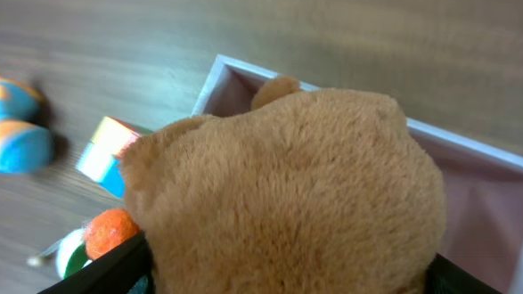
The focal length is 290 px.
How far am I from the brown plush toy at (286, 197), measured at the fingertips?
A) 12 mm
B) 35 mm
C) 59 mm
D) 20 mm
B) 35 mm

